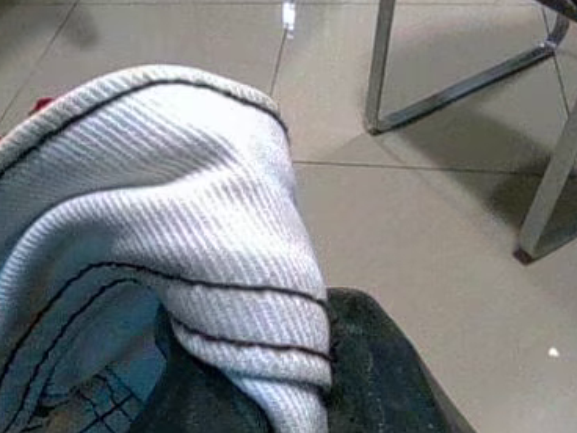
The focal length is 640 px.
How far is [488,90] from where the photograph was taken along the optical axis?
50.50 inches

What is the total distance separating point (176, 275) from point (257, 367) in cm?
1.3

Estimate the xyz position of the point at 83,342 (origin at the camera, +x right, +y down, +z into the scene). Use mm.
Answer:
(-30, 19, 90)

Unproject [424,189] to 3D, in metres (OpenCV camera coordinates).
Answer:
(0.230, -0.045, 1.118)

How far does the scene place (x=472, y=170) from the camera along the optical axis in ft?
3.742

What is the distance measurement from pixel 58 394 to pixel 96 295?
0.028m

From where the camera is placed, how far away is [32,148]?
0.213ft

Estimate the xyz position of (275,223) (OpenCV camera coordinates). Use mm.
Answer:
(-2, 1, 66)

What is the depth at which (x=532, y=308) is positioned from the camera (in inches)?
37.37

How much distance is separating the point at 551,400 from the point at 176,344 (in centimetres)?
90.0

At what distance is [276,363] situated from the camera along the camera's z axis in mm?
62

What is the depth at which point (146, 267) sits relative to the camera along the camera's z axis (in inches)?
2.66

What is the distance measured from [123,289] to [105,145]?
0.023m

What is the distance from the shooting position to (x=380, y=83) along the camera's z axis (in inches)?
44.32

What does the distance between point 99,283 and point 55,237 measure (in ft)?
0.035

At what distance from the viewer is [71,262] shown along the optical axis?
0.240 feet

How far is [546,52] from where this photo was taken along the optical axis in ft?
4.420
